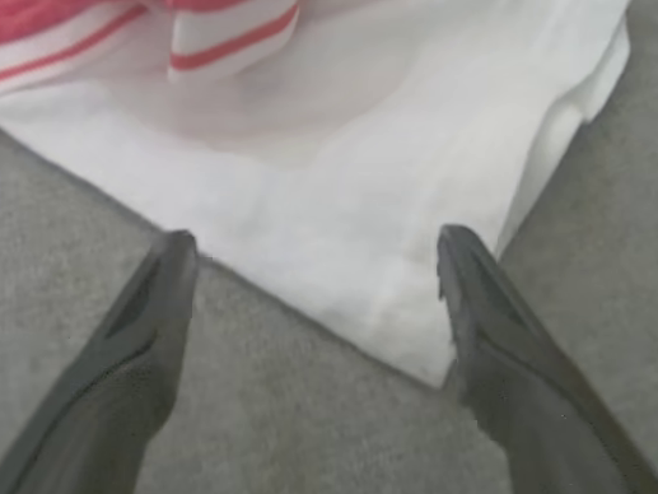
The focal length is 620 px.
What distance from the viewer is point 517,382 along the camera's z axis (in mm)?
78

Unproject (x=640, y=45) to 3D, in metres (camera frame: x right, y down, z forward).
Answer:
(0.080, -0.052, 0.156)

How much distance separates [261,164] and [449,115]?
0.141ft

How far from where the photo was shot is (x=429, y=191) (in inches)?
4.96

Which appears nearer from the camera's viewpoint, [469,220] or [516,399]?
[516,399]

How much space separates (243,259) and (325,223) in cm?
1.8

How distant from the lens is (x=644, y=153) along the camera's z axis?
0.463ft

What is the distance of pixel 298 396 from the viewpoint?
115 mm

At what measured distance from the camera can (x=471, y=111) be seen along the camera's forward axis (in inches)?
5.36

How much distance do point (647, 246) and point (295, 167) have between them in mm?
76

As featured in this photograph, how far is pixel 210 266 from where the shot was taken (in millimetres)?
125

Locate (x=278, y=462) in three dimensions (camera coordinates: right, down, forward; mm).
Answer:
(-9, 37, 110)

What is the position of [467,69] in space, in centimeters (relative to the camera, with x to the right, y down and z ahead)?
(3.3, -4.2, 14.4)

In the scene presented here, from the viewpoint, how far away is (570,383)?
0.075m

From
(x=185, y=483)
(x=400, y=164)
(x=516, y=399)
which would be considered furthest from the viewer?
(x=400, y=164)

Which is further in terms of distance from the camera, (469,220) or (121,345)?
(469,220)

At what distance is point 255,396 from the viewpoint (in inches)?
4.51

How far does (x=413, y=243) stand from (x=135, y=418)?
0.063 m

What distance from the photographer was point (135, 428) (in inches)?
3.11

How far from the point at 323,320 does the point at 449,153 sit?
0.044 metres

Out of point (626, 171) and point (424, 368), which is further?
point (626, 171)

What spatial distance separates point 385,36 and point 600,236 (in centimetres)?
6.8

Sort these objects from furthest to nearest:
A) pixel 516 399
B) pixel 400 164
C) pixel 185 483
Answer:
pixel 400 164, pixel 185 483, pixel 516 399
